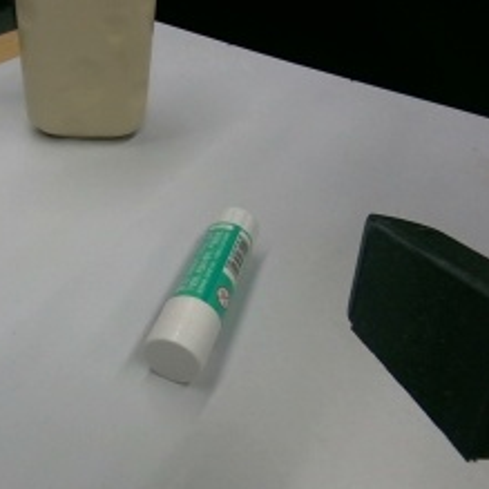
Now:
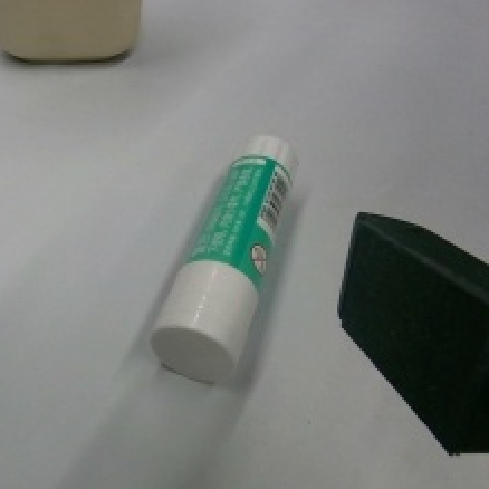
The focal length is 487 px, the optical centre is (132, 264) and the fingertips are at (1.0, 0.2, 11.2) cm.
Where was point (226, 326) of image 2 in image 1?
[197, 343]
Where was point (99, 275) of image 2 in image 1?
[106, 305]
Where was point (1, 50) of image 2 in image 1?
[33, 126]
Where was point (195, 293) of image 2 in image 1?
[176, 317]
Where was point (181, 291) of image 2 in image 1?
[167, 315]
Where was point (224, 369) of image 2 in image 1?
[195, 374]
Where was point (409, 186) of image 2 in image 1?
[346, 249]
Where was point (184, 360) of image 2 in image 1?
[167, 366]
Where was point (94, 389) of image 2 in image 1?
[100, 386]
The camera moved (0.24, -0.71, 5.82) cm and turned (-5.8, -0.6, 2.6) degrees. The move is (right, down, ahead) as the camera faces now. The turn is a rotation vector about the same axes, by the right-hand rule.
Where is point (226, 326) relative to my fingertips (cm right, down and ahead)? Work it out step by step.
Match in image 1: (197, 343)
Lens distortion: small
Without the rotation = (197, 343) rotated by (5.8, 0.6, -2.6) degrees = (204, 290)
Parallax in y = 290 - 326 = -36 px
Pixels from centre = 290 - 264 = 26 px
Depth = (focal length * move down - pixels from centre * move ahead) / parallax = (487 * (-0.71) - 26 * 5.82) / (-36) = (-345.77 - 151.32) / (-36) = -497.09 / (-36) = 13.8 cm
Right of the camera = (x - centre x) * depth / focal length = (226 - 132) * 13.8 / 487 = 2.7 cm
Down from the camera = (y - centre y) * depth / focal length = (326 - 264) * 13.8 / 487 = 1.8 cm
From the fingertips = (right, down, depth) - fingertips = (2.7, 1.8, 13.8) - (1.0, 0.2, 11.2) = (1.7, 1.6, 2.6) cm
Between the fingers? no
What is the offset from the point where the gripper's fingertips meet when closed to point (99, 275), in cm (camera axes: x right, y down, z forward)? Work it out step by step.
Match in image 1: (106, 305)
Lens distortion: small
Without the rotation = (106, 305) rotated by (5.8, 0.6, -2.6) degrees = (112, 257)
Parallax in y = 257 - 275 = -18 px
Pixels from centre = 257 - 264 = -7 px
Depth = (focal length * move down - pixels from centre * move ahead) / parallax = (487 * (-0.71) - (-7) * 5.82) / (-18) = (-345.77 - (-40.74)) / (-18) = -305.03 / (-18) = 16.9 cm
Right of the camera = (x - centre x) * depth / focal length = (99 - 132) * 16.9 / 487 = -1.1 cm
Down from the camera = (y - centre y) * depth / focal length = (275 - 264) * 16.9 / 487 = 0.4 cm
From the fingertips = (right, down, depth) - fingertips = (-1.1, 0.4, 16.9) - (1.0, 0.2, 11.2) = (-2.1, 0.2, 5.7) cm
Between the fingers? no
